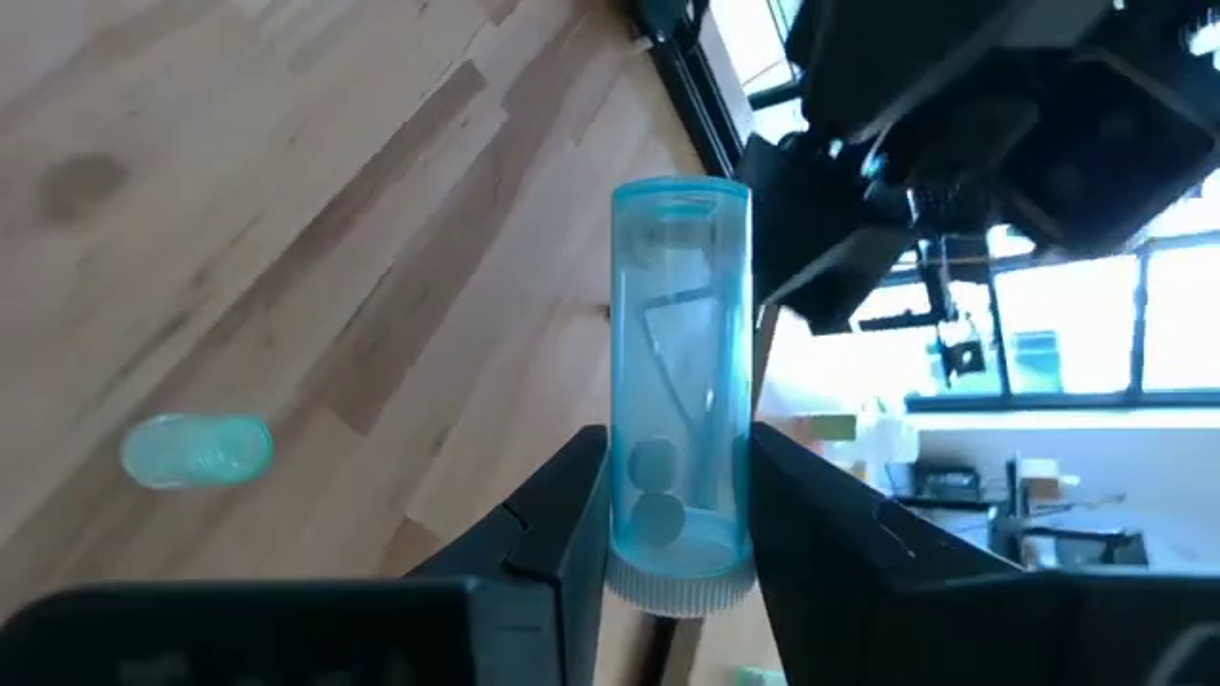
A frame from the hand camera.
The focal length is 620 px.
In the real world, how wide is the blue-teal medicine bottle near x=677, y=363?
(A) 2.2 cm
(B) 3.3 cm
A

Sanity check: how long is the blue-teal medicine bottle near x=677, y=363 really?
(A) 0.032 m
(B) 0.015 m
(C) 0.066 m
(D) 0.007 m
C

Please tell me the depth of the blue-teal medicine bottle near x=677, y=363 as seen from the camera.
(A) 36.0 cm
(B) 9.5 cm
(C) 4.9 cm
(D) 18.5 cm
B

